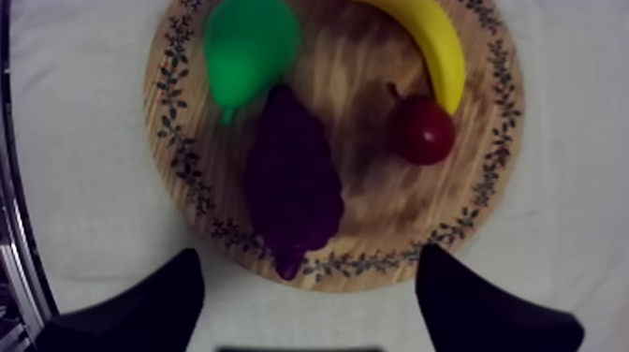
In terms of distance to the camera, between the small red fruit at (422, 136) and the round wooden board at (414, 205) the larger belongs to the round wooden board.
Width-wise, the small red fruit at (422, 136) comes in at 1.7 inches.
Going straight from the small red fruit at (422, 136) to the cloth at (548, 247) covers 8.1 inches.
